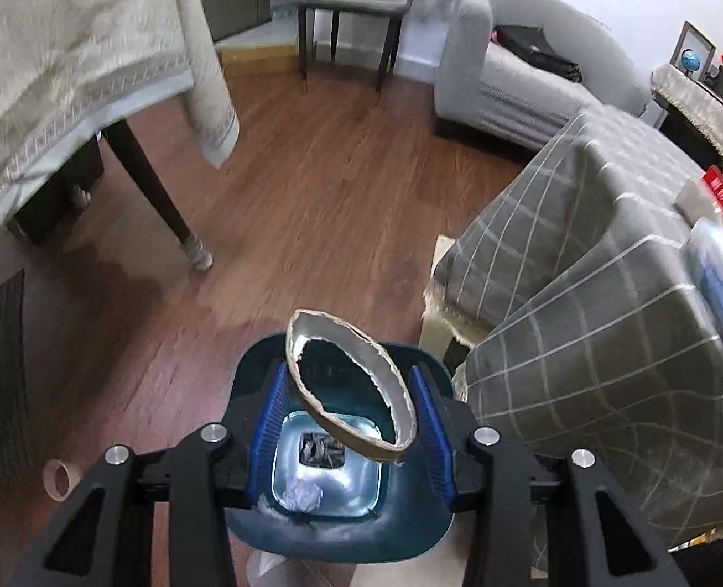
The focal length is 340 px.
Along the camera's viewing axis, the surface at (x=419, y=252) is 31.3 inches out.
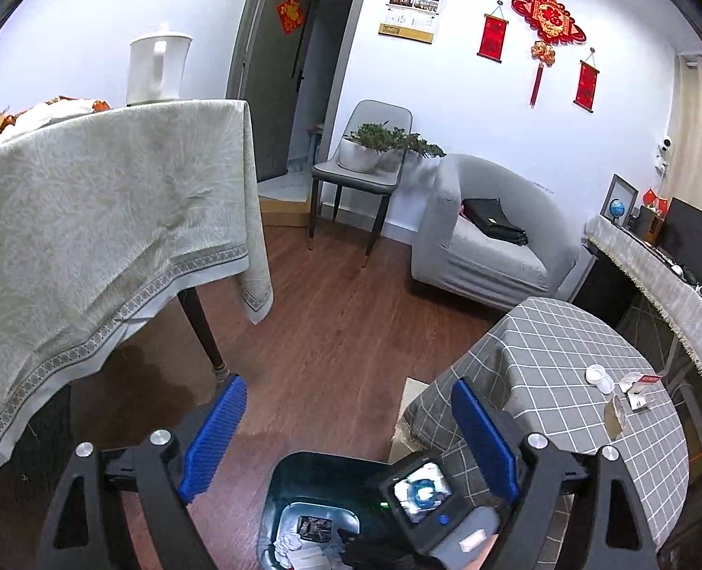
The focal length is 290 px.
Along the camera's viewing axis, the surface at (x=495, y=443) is 2.9 inches out.
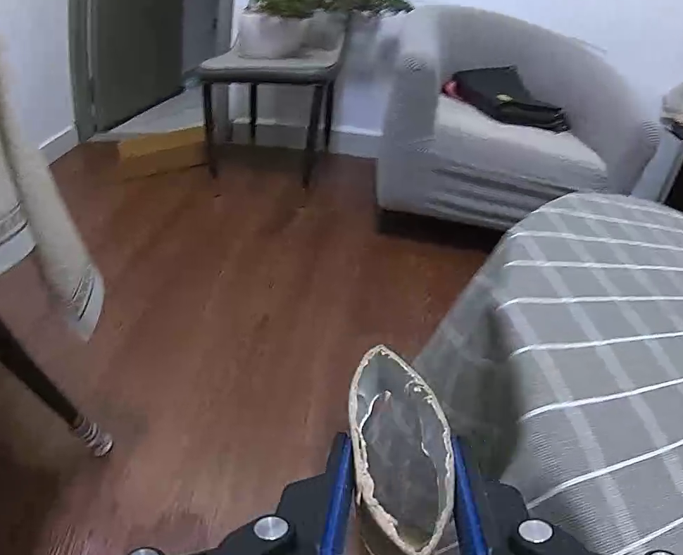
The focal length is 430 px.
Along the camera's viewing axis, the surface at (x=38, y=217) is 14.4 inches out.
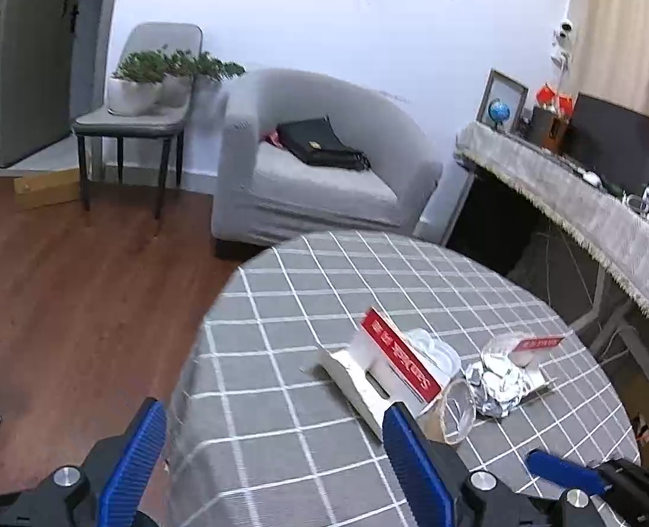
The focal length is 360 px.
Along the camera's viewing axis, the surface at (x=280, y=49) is 54.7 inches out.
